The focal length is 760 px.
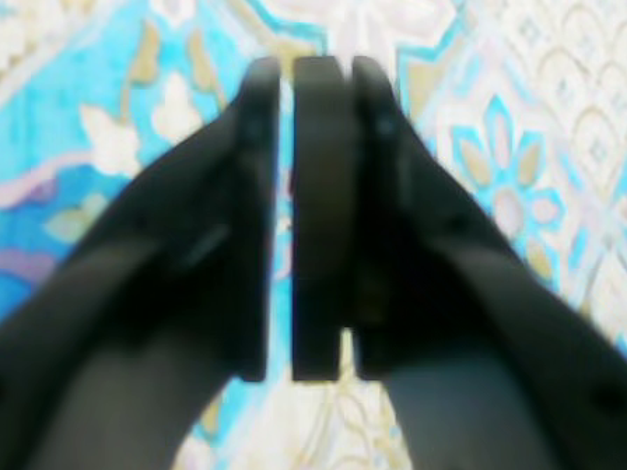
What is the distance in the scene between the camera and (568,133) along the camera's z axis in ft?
0.916

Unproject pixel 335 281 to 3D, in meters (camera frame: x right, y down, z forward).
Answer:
(0.003, 0.006, 0.099)

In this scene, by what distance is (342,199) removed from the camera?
0.097m

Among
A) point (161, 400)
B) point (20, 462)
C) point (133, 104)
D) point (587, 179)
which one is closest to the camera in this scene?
point (20, 462)

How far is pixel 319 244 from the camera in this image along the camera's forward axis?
9.8cm

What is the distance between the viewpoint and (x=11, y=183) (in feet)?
0.484

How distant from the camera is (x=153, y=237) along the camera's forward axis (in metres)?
0.084

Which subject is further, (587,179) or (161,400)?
(587,179)

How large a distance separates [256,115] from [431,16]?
5.84 inches

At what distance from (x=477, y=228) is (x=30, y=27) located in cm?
10.9

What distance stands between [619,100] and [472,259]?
253 millimetres

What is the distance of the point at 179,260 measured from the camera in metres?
0.083

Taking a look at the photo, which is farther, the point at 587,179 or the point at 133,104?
the point at 587,179

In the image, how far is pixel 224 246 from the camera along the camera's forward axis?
9.0 centimetres

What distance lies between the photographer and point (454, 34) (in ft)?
0.786

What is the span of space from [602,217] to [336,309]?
21.7cm

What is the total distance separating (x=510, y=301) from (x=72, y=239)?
0.105 meters

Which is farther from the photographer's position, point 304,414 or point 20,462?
point 304,414

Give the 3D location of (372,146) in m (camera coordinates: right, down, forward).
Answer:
(0.008, -0.012, 0.098)

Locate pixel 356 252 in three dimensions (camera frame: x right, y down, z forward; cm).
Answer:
(0.5, 0.2, 9.9)

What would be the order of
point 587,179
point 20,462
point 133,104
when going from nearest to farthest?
point 20,462, point 133,104, point 587,179

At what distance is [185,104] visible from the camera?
0.570ft
